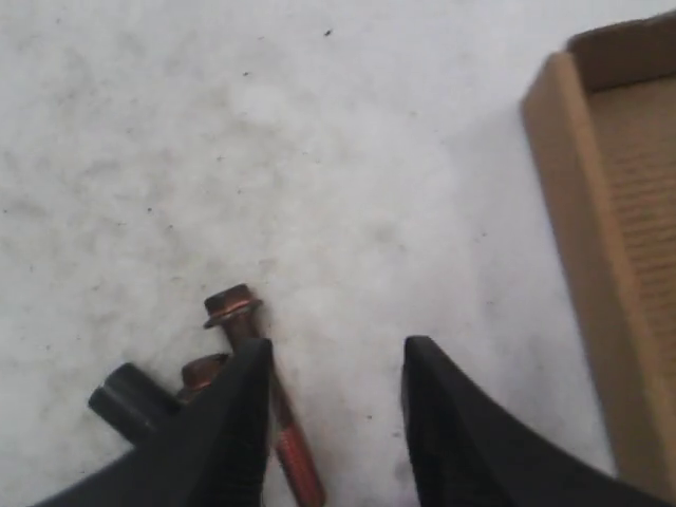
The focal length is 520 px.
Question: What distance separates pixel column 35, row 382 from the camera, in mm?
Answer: 177 mm.

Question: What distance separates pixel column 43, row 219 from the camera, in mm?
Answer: 184 mm.

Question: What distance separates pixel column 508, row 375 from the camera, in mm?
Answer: 172 mm.

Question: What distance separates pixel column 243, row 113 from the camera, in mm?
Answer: 187 mm.

